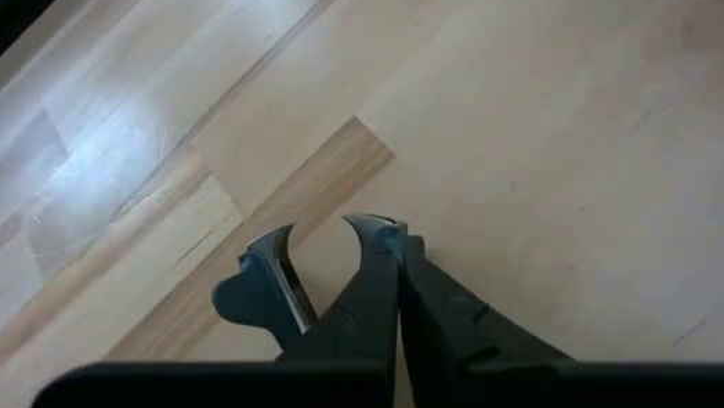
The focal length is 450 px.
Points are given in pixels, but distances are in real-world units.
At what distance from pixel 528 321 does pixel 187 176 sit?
0.425 feet

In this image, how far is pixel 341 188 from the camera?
0.496ft

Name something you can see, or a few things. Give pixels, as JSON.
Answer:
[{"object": "small grey metal staple remover", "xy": [272, 288]}]

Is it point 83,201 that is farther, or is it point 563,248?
point 83,201

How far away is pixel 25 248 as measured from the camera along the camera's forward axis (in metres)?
0.184

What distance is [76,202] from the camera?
18.3 cm

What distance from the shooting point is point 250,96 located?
173 mm

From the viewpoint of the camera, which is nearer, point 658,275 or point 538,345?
point 538,345

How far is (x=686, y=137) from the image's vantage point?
125 millimetres

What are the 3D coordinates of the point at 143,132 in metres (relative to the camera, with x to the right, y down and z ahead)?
(-0.092, -0.030, 0.184)

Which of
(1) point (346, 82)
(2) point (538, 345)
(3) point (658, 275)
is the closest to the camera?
(2) point (538, 345)

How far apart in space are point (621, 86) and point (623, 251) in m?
0.050

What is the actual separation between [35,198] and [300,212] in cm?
12.7

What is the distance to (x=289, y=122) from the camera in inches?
6.48

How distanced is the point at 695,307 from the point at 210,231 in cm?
14.8

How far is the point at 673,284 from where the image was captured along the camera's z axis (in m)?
0.117

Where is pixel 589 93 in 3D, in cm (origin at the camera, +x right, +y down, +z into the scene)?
(6.9, -3.4, 13.6)

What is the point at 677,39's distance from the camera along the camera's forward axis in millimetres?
132
